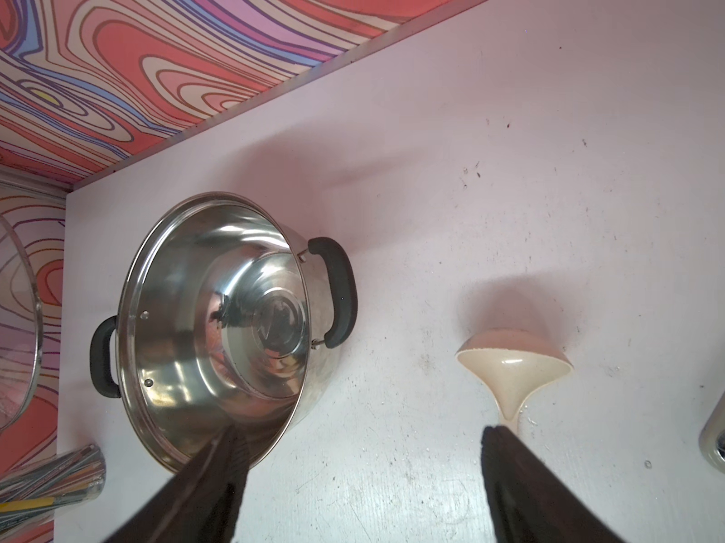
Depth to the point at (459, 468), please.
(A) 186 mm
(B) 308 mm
(B)
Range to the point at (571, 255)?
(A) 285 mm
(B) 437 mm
(A)
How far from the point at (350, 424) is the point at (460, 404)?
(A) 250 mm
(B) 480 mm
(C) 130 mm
(C)
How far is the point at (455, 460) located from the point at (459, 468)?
7 mm.
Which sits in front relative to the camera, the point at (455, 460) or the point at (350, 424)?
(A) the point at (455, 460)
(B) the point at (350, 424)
(A)
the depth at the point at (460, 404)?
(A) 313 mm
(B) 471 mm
(A)
